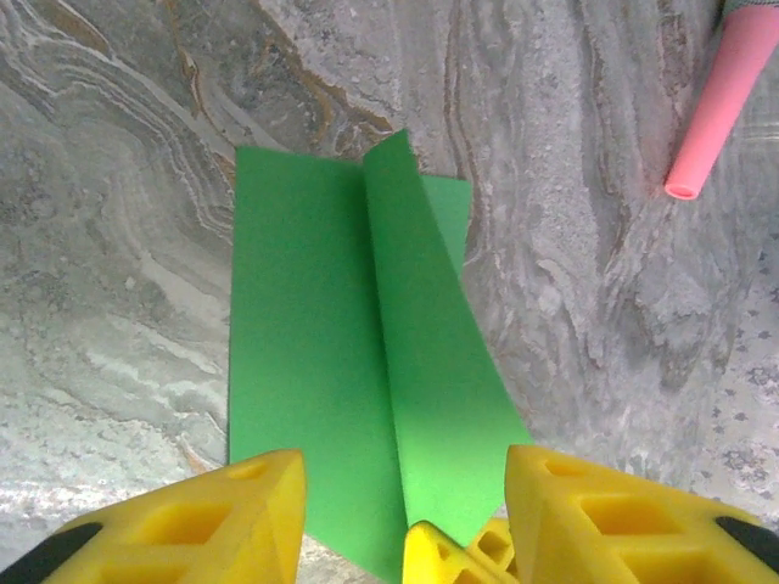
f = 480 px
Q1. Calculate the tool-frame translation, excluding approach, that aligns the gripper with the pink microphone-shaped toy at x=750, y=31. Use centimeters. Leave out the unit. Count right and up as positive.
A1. (23.6, 9.4)

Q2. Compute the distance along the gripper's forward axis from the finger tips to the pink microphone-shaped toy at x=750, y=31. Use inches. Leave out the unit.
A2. 11.8

